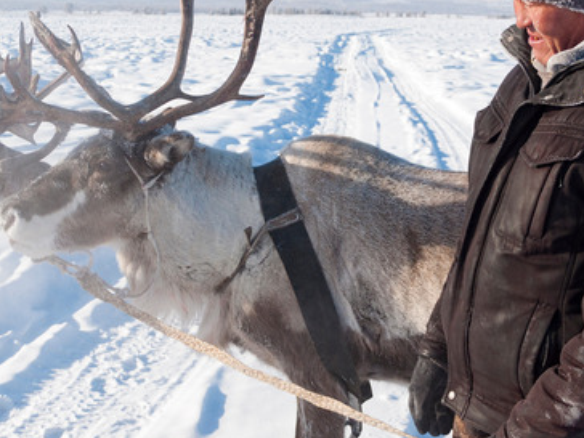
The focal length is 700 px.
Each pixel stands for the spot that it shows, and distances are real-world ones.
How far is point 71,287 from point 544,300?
4.63 metres

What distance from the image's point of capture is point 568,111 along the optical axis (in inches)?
62.0

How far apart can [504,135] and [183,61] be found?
216cm

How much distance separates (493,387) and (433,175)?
4.69 feet

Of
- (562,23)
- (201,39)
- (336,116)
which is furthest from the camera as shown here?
(201,39)

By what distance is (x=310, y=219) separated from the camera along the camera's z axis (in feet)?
9.73

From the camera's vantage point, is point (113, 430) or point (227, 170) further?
point (113, 430)

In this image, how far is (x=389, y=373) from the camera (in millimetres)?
2961

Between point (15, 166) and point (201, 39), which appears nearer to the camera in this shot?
point (15, 166)

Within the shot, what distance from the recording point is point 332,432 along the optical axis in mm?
2992

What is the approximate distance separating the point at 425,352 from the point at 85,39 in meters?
28.9

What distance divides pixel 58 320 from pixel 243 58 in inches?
107

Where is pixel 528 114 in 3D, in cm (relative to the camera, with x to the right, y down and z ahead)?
(58, -26, 169)

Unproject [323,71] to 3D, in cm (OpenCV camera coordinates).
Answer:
(83, -390, 1827)

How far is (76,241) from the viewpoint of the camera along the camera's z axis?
10.7ft

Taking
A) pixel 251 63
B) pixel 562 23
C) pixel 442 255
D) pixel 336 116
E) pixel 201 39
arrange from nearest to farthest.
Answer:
1. pixel 562 23
2. pixel 442 255
3. pixel 251 63
4. pixel 336 116
5. pixel 201 39

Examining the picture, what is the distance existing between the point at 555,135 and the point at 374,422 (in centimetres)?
108

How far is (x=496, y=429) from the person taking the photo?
1864 millimetres

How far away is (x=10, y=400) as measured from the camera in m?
4.02

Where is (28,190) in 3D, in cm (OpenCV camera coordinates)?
(-122, -14, 326)

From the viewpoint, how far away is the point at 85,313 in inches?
203

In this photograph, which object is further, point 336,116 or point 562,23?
point 336,116

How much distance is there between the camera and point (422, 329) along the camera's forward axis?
2777 mm
